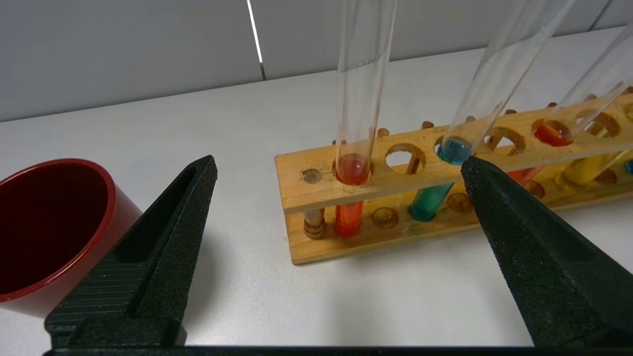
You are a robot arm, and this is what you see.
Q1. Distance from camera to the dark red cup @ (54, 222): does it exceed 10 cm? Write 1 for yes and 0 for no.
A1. 1

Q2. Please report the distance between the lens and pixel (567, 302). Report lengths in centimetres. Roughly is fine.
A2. 7

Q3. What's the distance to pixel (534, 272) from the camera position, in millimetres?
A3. 81

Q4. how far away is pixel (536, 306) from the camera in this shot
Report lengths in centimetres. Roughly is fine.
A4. 8

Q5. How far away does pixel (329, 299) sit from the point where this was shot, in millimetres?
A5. 225

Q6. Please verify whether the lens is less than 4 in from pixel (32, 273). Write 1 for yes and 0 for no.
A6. 0

